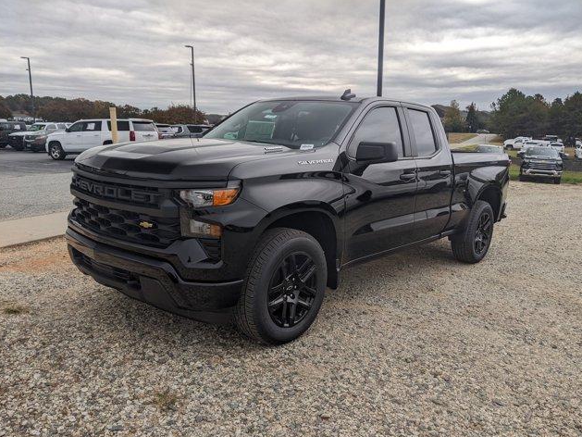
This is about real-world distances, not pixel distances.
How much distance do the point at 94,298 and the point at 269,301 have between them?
183 cm

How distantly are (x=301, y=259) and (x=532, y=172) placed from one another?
20.5 m

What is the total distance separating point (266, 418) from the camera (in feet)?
8.75

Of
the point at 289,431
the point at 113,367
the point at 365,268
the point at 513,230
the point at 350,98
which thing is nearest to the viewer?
the point at 289,431

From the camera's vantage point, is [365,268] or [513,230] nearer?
[365,268]

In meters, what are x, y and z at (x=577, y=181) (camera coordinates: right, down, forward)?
(12.63, -1.65, 21.35)

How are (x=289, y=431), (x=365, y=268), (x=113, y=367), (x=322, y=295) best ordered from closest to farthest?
(x=289, y=431) < (x=113, y=367) < (x=322, y=295) < (x=365, y=268)

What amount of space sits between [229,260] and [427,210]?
8.32 feet

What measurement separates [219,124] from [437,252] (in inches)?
134

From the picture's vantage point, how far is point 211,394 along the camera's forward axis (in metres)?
2.86

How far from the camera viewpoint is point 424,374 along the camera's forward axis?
10.5ft

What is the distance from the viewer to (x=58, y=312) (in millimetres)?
3934

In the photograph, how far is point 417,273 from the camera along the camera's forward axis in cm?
550

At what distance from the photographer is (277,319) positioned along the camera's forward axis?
3407 mm

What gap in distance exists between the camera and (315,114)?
4.22 metres

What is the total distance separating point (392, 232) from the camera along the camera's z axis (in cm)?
438

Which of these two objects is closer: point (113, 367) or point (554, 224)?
point (113, 367)

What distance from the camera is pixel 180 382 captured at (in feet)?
9.77

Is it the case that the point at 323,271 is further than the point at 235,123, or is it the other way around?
the point at 235,123

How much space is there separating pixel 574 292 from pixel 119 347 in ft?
14.7

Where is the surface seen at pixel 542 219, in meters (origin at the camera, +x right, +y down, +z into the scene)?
(4.95, 0.03, 9.54)

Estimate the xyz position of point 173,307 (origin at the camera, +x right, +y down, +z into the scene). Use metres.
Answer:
(-0.75, 0.57, 3.11)

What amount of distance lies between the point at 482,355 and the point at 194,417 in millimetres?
2085
